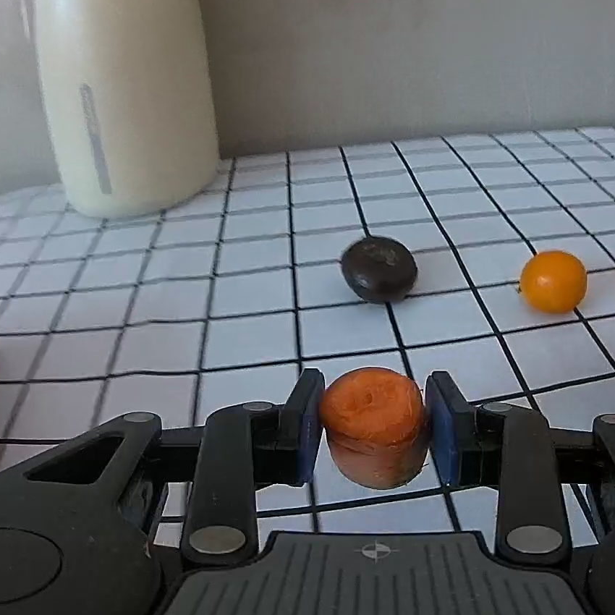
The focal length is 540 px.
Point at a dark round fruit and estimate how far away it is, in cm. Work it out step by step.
Location: (378, 268)
Edges: (364, 238), (395, 301)
Span in the image = √((395 − 364)² + (301 − 238)²) = 70 px
Physical span ≈ 3.6 cm
Depth = focal length × physical span ÷ span in the image = 540 × 3.6 ÷ 70 = 27.8 cm
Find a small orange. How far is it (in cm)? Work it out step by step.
Location: (551, 284)
Edges: (546, 313), (561, 251)
Span in the image = √((561 − 546)² + (313 − 251)²) = 64 px
Physical span ≈ 3.1 cm
Depth = focal length × physical span ÷ span in the image = 540 × 3.1 ÷ 64 = 26.2 cm
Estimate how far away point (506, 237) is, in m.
0.332
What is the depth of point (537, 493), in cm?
7.1
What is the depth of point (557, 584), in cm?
5.1
